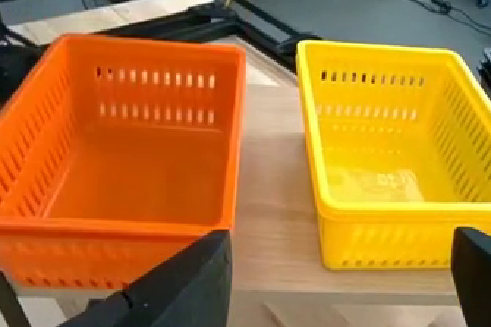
Do I correct left or right to get aligned with the baskets at column 104, row 151? Use a full sentence.
Answer:
The lateral correction needed for the baskets at column 104, row 151 is to the left.
camera to the baskets at column 104, row 151 distance pls
Use cm. Use a full sentence.
Answer:
The camera's distance to the baskets at column 104, row 151 comes out to 29.9 centimeters.
